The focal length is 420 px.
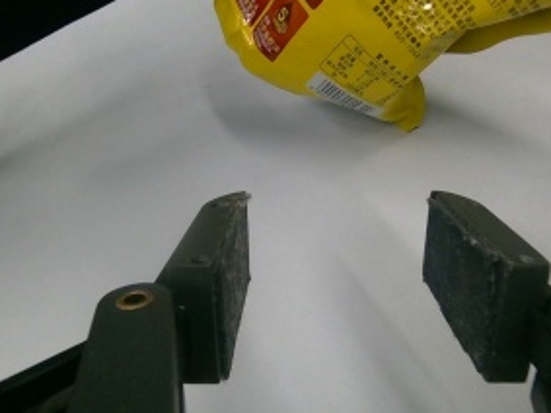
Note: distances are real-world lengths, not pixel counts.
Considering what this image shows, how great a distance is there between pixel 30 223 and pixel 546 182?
0.843 feet

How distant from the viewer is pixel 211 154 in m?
0.229

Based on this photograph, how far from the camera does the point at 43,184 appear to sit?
25.9 centimetres

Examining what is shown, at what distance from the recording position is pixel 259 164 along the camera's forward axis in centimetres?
21.4

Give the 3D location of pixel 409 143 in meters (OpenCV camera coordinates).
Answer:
(0.063, -0.030, 0.194)

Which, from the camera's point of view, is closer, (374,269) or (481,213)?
(481,213)

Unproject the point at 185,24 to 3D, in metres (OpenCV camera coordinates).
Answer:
(-0.066, -0.136, 0.320)

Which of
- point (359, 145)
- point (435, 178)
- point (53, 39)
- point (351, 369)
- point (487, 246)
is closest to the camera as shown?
point (487, 246)

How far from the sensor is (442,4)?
13.3 cm

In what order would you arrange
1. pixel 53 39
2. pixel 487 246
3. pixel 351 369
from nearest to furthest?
pixel 487 246 < pixel 351 369 < pixel 53 39

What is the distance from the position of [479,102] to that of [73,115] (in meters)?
0.252

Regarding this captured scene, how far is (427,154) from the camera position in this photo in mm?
187

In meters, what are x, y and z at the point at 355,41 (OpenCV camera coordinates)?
(0.028, -0.057, 0.145)

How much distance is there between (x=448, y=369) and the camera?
0.135 m

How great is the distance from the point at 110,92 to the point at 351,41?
20.5 centimetres

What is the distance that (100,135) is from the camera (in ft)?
0.886

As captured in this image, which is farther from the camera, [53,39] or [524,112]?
[53,39]

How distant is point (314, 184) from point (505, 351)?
13.2cm

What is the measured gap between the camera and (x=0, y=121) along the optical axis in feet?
1.034

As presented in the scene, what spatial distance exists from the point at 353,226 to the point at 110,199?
0.134m

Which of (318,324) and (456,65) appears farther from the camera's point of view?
(456,65)

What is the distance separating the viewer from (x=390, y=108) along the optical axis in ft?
0.583
